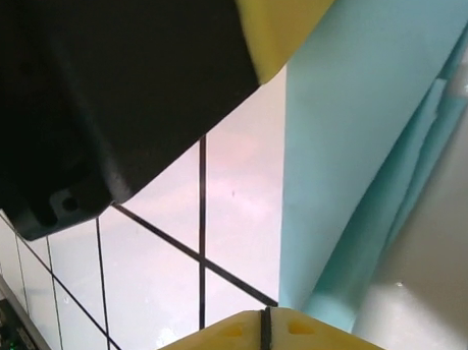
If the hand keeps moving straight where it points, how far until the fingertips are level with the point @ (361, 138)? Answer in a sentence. Moving straight along its axis, the tool tip reaches the level of the point @ (361, 138) after 2.6 centimetres.
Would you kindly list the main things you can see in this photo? I can see a large black object, some yellow parts, a light blue folded sheet-like material, and a pale surface with dark lines.
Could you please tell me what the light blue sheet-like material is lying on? It is lying on a pale, shiny surface.
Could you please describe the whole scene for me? The view is close up and tilted, showing a pale, glossy surface crossed by dark lines. A large black object fills the upper left, with a yellow part beside it, and a light blue folded material runs down the right side. More yellow parts, likely belonging to the gripper, show at the bottom edge.
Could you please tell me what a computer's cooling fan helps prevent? Overheating.
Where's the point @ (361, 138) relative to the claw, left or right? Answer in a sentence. Horizontally, the point @ (361, 138) is offset from the gripper to the right.
